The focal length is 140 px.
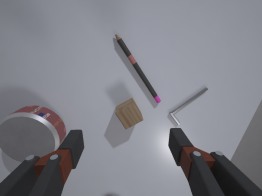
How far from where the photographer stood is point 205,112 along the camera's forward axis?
241 mm

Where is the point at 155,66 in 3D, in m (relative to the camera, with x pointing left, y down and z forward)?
(-0.037, -0.048, 0.212)

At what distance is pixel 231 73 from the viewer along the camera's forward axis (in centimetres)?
22.2

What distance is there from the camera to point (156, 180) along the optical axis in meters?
0.281

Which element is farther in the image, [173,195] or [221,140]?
[173,195]

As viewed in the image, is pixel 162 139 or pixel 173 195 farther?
pixel 173 195

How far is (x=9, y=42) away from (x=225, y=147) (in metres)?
0.390

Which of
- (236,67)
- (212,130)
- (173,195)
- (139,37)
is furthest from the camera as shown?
(173,195)

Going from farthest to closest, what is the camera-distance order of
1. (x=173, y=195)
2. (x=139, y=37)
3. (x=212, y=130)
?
(x=173, y=195)
(x=212, y=130)
(x=139, y=37)

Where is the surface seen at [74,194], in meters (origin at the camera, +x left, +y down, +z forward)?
(0.112, 0.193, 0.279)

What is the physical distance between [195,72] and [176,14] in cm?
8.7

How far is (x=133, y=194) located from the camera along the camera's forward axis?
28.9cm

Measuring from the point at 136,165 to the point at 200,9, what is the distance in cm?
27.4

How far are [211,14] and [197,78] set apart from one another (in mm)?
89

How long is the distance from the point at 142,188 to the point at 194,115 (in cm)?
18.4

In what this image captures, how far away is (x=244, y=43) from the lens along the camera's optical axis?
210 mm

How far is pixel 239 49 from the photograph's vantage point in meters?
0.212

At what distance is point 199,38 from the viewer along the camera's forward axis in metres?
0.203

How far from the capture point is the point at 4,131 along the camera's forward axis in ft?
0.627

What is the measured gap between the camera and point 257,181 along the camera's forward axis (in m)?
1.366

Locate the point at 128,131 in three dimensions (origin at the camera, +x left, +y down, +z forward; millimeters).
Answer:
(5, 57, 243)

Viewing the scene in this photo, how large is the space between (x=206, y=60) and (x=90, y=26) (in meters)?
0.175
